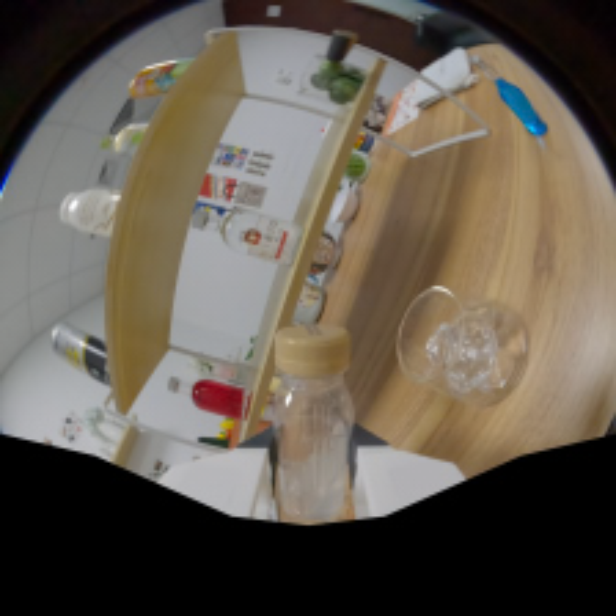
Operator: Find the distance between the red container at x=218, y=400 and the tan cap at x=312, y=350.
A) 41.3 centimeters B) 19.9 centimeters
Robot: B
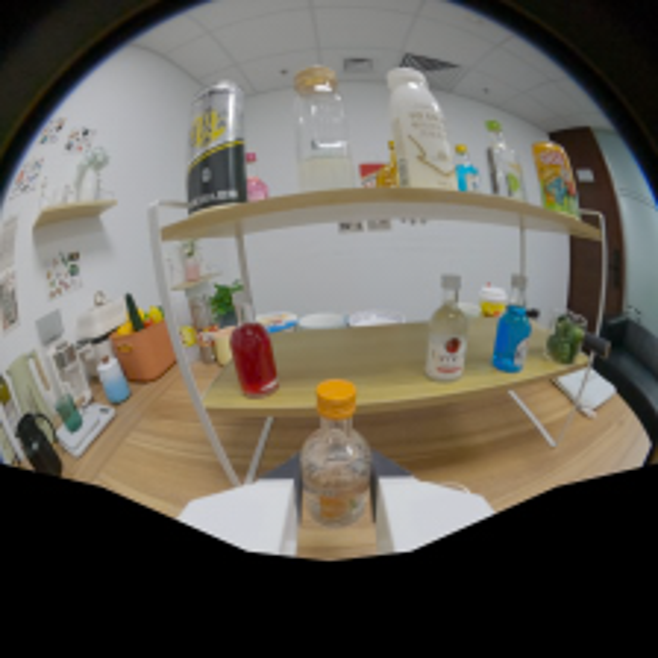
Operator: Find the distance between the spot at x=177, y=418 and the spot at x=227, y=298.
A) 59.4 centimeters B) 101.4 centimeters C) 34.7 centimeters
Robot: B
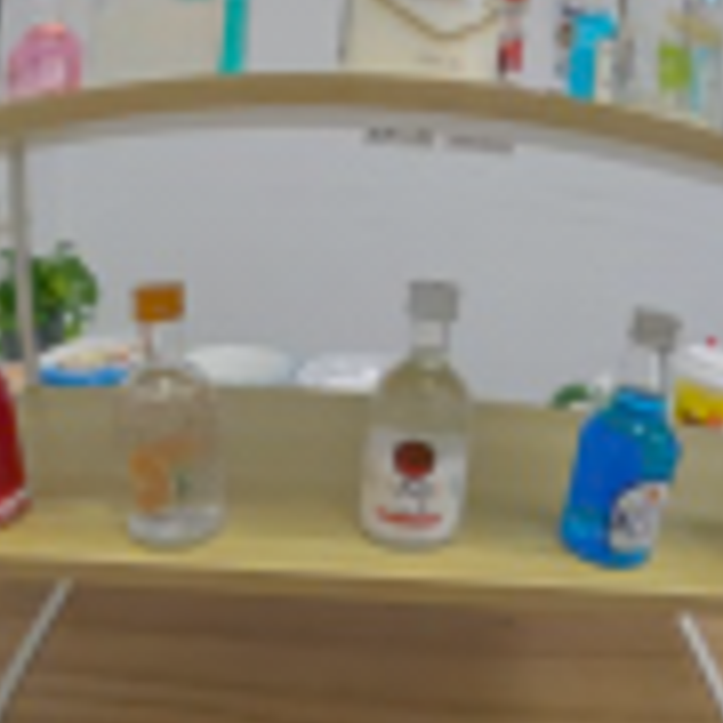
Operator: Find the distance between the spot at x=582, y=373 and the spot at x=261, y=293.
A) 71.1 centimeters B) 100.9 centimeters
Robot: B
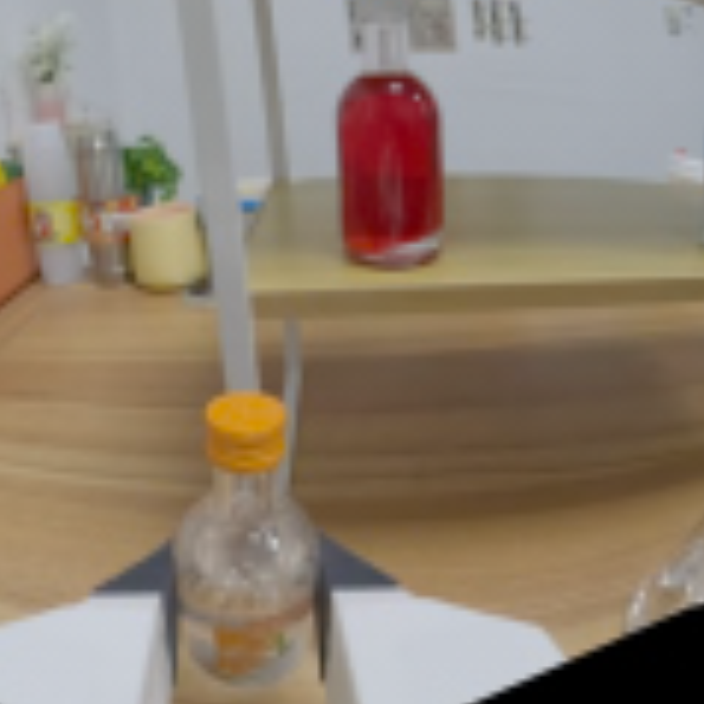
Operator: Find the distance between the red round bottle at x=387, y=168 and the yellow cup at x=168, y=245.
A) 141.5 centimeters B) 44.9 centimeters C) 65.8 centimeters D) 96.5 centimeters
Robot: B
